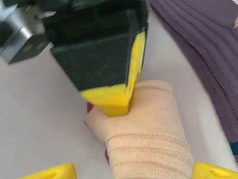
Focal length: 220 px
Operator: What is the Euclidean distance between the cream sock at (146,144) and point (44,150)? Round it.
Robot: The distance is about 11 cm.
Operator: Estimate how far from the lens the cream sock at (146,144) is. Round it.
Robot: Maybe 14 cm.
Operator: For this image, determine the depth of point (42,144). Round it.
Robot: 21 cm.
